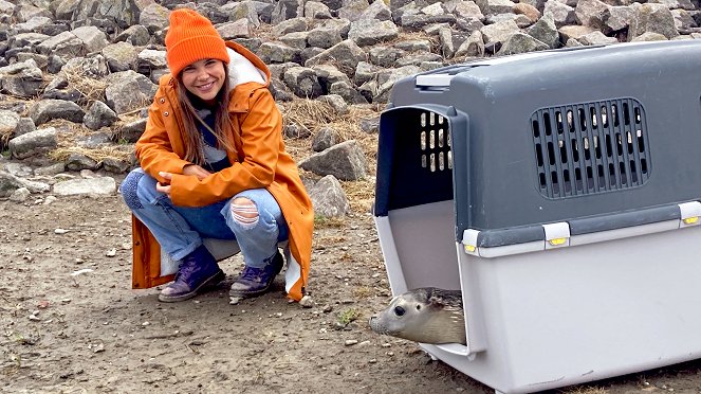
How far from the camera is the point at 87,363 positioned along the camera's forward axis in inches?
137

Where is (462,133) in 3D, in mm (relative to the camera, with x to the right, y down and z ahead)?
(304, -170, 2682)

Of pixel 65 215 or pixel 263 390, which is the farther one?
pixel 65 215

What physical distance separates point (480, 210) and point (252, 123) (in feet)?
4.38

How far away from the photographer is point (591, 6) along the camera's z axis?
9.87m

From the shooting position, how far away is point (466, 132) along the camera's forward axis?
2680 millimetres

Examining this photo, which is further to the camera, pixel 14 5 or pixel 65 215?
pixel 14 5

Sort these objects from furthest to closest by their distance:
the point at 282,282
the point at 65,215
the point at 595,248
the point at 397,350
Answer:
the point at 65,215
the point at 282,282
the point at 397,350
the point at 595,248

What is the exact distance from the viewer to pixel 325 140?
646cm

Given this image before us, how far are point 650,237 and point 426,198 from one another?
2.78 feet

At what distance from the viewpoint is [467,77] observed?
8.95 feet

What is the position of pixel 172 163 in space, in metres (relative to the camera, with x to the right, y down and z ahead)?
(-0.67, -0.13, 3.74)

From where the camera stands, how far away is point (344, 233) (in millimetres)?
4910

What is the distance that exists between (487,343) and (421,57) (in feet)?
19.2

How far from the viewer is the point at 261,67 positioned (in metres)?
3.89

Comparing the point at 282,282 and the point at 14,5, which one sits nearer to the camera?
the point at 282,282

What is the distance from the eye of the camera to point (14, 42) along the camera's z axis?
9.30 m

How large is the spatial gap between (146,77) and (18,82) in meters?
1.03

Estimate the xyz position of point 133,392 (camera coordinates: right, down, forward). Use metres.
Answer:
(-0.70, 0.63, 3.21)

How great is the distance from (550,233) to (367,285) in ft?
5.22

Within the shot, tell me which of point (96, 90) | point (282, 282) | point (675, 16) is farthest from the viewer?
point (675, 16)

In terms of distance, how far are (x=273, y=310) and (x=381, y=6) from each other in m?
6.32

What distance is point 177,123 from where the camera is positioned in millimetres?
3785
